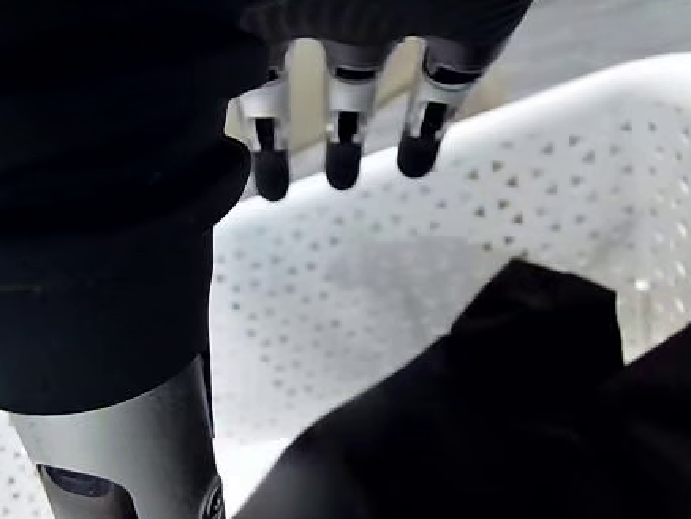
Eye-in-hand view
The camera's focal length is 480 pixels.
Operator: how much behind the spot at (x=184, y=447) is the white perforated basket near (x=571, y=190)
Robot: That's about 0.125 meters.
Operator: how much behind the spot at (x=177, y=366) is the spot at (x=369, y=276)
Robot: That's about 0.161 meters.
Operator: distance from camera to the spot at (x=310, y=18)?
Robot: 0.072 meters, roughly.
Operator: Give an estimate of the distance between the white perforated basket near (x=571, y=190) and the spot at (x=369, y=276).
Robot: I get 0.095 meters.
Operator: The spot at (x=130, y=410) — depth?
Robot: Estimated at 0.064 meters.
